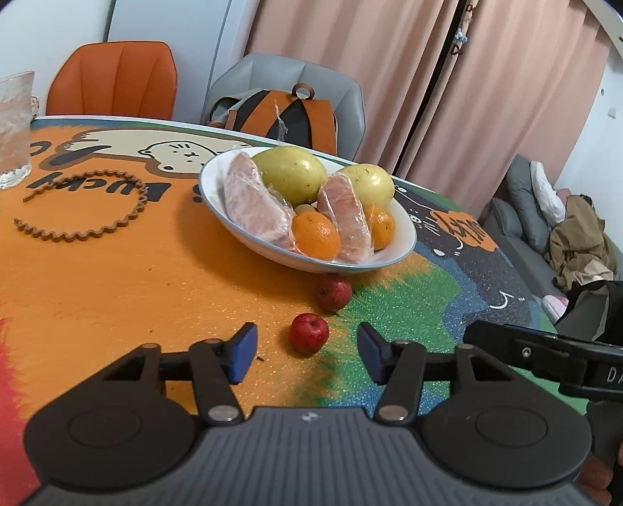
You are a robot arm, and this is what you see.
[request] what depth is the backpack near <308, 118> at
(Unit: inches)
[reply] 27.6
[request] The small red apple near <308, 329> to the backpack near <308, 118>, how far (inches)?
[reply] 26.5
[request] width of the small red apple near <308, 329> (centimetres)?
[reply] 2.3
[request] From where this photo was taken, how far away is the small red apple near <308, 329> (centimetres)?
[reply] 16.6
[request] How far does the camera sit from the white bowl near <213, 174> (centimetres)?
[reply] 24.7
